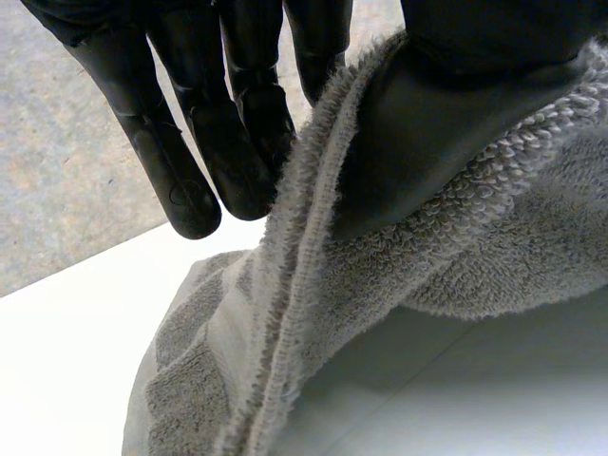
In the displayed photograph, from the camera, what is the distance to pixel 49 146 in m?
0.545

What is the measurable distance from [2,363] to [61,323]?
6.5 cm

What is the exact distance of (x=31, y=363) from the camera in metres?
0.393

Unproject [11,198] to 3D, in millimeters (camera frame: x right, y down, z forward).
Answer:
(-425, -48, 536)

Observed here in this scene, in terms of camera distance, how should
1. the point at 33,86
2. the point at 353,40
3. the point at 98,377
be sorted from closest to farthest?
1. the point at 98,377
2. the point at 33,86
3. the point at 353,40

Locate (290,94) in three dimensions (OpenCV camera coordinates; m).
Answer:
(-0.028, -0.265, 0.721)

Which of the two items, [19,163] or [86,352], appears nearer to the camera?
[86,352]

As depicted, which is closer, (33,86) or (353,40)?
(33,86)

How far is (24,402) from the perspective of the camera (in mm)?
343

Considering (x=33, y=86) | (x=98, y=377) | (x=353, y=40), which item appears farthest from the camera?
(x=353, y=40)

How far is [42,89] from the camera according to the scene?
1.727 feet

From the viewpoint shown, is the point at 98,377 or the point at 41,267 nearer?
the point at 98,377

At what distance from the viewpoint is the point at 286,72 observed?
0.706 metres

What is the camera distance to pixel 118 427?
0.291 m

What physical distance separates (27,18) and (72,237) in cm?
30.9

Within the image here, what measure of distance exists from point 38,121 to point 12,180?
0.093 m

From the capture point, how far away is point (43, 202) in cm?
55.6

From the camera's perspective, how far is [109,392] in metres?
0.326

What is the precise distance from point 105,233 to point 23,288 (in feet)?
0.462

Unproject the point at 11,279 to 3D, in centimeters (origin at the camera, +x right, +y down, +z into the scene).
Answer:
(-44.2, 7.3, 55.7)

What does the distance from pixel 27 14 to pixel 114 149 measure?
7.85 inches

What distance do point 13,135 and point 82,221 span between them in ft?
0.489

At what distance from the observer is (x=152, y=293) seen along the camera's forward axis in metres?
0.457
